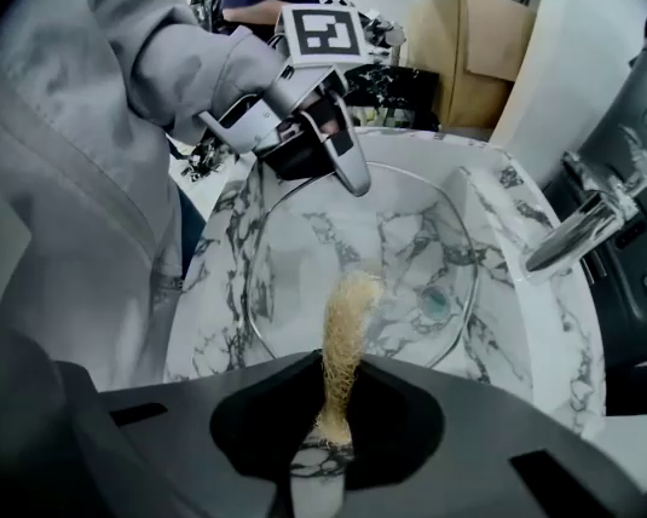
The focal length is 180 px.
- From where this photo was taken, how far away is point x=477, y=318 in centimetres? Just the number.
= 21.3
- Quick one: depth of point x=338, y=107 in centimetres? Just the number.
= 13.2
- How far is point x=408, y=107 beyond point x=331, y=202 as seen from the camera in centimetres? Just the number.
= 14.8
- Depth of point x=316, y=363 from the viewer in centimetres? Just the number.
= 9.4
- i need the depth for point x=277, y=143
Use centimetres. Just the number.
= 15.1
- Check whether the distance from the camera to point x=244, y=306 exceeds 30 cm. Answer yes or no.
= no
